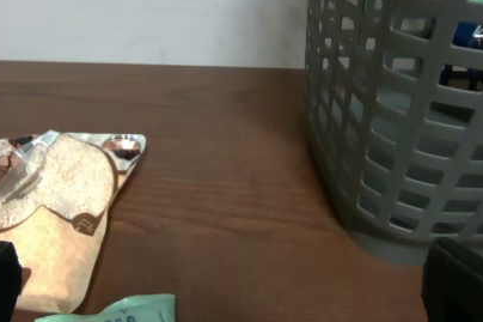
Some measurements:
Trimming the image upward from its lower edge, which of the cream snack pouch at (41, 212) or the teal wipes packet at (136, 320) is the last to be trimmed off? Answer: the cream snack pouch
If the cream snack pouch were exchanged with the teal wipes packet at (136, 320), would the cream snack pouch have to travel leftward in the camera's view? Answer: no
Should someone push the cream snack pouch leftward, as the camera sees it, to bring it within the gripper's reach? Answer: no
